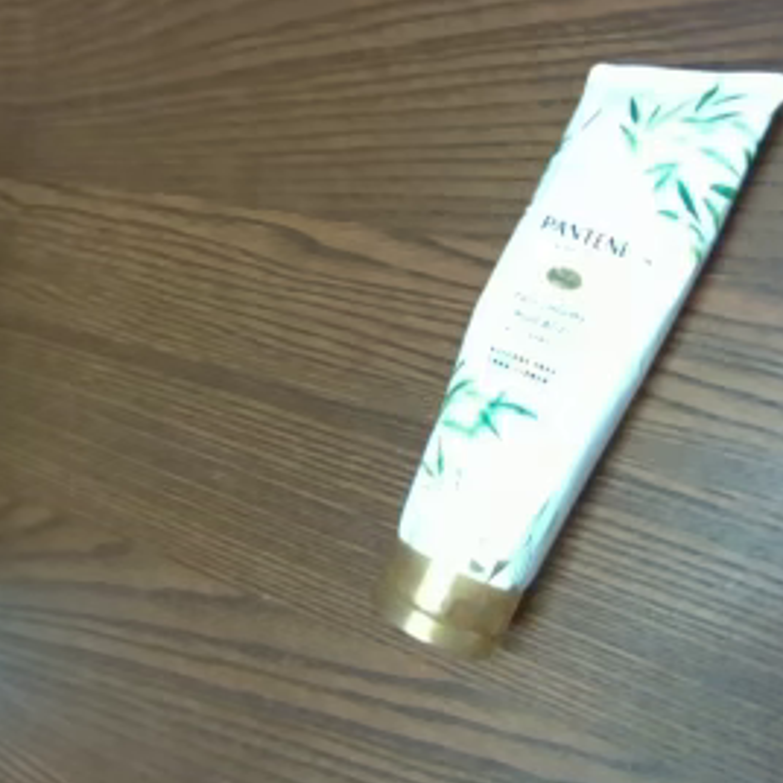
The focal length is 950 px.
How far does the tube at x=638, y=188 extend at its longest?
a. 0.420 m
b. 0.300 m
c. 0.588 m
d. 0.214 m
d
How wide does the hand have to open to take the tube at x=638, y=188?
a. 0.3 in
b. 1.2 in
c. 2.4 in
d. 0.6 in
c
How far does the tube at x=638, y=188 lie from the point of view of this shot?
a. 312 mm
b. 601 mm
a
